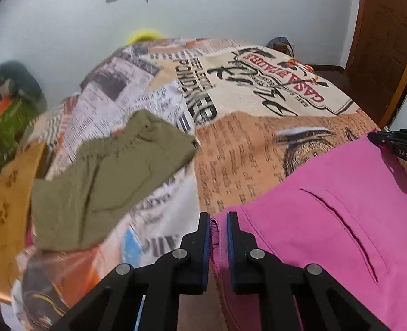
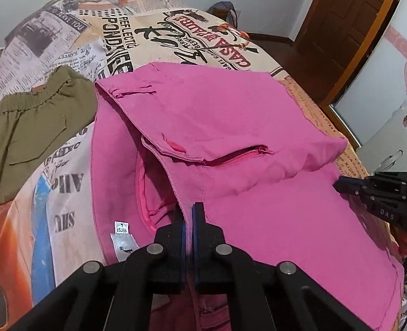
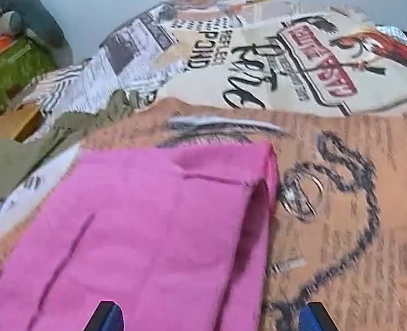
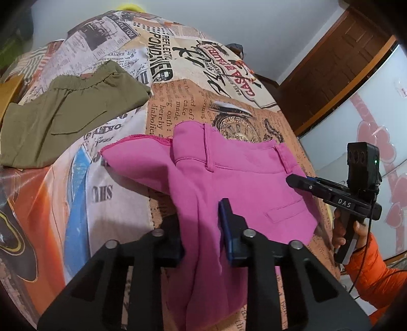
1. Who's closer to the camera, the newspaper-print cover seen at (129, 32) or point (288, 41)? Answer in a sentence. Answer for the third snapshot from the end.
The newspaper-print cover seen at (129, 32) is closest.
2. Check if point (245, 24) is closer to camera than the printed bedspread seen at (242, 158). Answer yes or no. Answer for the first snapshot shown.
No
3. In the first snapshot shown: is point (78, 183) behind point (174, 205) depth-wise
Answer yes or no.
Yes
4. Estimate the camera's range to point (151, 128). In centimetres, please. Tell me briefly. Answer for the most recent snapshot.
17.2 cm, roughly.
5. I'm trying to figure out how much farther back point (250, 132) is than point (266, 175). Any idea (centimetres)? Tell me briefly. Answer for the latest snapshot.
Looks like 9.1 cm.
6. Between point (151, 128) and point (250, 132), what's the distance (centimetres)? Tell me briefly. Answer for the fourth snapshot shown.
Straight line: 18.4 cm.
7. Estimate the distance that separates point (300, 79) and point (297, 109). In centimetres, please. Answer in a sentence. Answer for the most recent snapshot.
It comes to 43.9 cm.
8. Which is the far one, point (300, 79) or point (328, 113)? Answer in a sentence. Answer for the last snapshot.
Point (300, 79) is farther.
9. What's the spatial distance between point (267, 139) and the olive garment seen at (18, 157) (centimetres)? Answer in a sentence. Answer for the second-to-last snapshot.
That's roughly 46.9 cm.
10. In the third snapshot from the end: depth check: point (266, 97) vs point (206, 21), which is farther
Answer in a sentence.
Point (206, 21) is farther.
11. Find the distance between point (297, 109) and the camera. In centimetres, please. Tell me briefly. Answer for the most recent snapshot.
Roughly 177.2 cm from the viewpoint.
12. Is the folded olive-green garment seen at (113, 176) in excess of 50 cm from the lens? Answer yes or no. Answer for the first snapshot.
No
